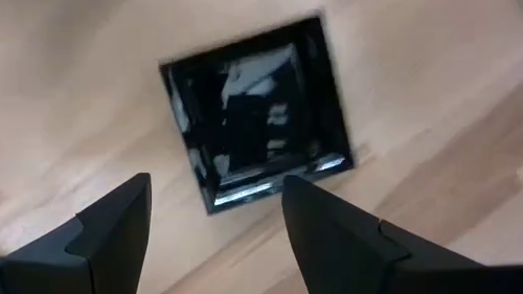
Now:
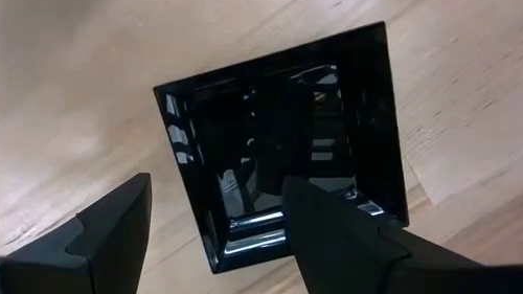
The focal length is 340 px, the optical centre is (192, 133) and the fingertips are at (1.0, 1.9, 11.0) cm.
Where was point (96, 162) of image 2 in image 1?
[112, 131]
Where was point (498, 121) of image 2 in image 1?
[417, 91]
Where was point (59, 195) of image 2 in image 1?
[81, 162]
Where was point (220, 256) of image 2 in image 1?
[213, 204]
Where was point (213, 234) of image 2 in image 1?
[209, 187]
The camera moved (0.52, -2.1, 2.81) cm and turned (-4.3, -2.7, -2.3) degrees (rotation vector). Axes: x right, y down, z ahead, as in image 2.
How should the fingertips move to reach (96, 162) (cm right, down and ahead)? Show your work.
In image 1: (112, 131)
Lens distortion: small
Corrected for the turn = (112, 131) rotated by (4.3, 2.7, 2.3) degrees = (129, 103)
Disparity in y = 103 - 162 = -59 px
Pixels from centre = 103 - 133 = -30 px
Depth = (focal length * move down - pixels from centre * move ahead) / disparity = (340 * (-2.1) - (-30) * 2.81) / (-59) = (-714 - (-84.3)) / (-59) = -629.7 / (-59) = 10.7 cm
Right of the camera = (x - centre x) * depth / focal length = (96 - 192) * 10.7 / 340 = -3.0 cm
Down from the camera = (y - centre y) * depth / focal length = (162 - 133) * 10.7 / 340 = 0.9 cm
From the fingertips = (right, down, depth) - fingertips = (-3.0, 0.9, 10.7) - (1.0, 1.9, 11.0) = (-4.0, -1.0, -0.3) cm
Between the fingers? maybe
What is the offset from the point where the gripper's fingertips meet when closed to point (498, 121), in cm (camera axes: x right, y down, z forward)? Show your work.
In image 1: (417, 91)
Lens distortion: small
Corrected for the turn = (417, 91) rotated by (4.3, 2.7, 2.3) degrees = (446, 73)
Disparity in x = 446 - 498 = -52 px
Pixels from centre = 446 - 192 = 254 px
Depth = (focal length * move right - pixels from centre * move ahead) / disparity = (340 * 0.52 - 254 * 2.81) / (-52) = (176.8 - 713.74) / (-52) = -536.94 / (-52) = 10.3 cm
Right of the camera = (x - centre x) * depth / focal length = (498 - 192) * 10.3 / 340 = 9.3 cm
Down from the camera = (y - centre y) * depth / focal length = (121 - 133) * 10.3 / 340 = -0.4 cm
From the fingertips = (right, down, depth) - fingertips = (9.3, -0.4, 10.3) - (1.0, 1.9, 11.0) = (8.3, -2.3, -0.7) cm
Between the fingers? no
